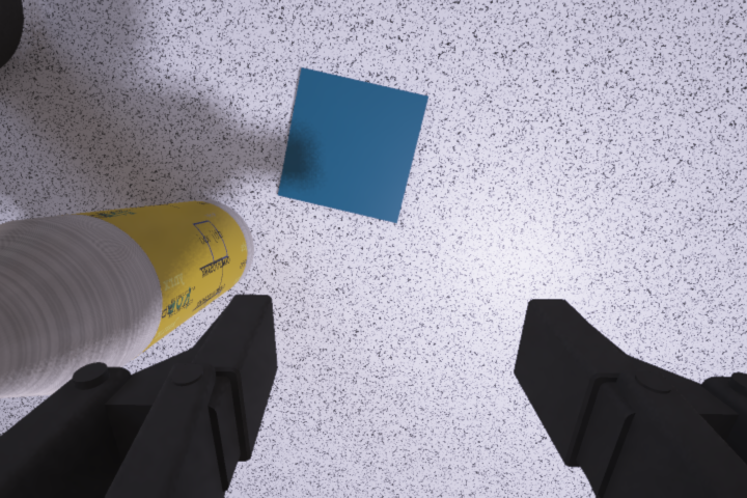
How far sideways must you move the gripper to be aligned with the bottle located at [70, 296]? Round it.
11 centimetres to the left, approximately.
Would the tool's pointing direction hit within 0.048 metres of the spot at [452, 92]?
nope
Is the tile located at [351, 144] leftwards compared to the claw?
yep
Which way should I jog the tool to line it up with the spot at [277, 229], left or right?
Confirmed: left.
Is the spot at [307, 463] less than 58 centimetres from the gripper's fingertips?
yep
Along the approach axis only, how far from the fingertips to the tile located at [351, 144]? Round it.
About 19 centimetres.
